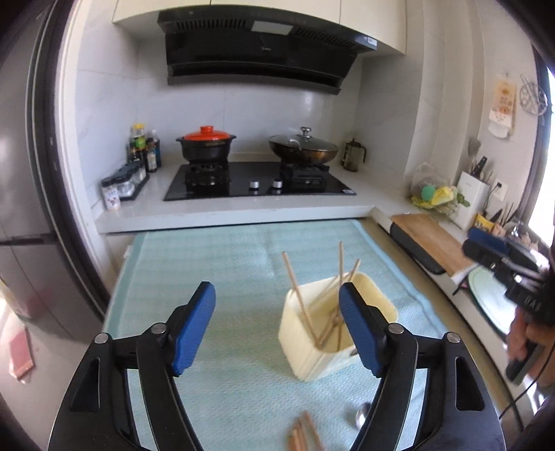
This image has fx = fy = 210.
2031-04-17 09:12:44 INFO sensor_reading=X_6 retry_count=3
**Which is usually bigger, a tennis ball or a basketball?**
A basketball is bigger than a tennis ball.

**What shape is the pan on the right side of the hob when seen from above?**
The pan is round.

**Which one is farther, camera-wise: the spot at (215, 335) or the mint-green mat near (215, 263)?**
the mint-green mat near (215, 263)

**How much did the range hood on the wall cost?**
I can't tell the price of the range hood from a photo.

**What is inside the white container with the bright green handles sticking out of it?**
The handles sticking out of the white container are not bright green but a light brown, wood-like colour.

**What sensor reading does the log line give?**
The log line gives a sensor reading of X_6.

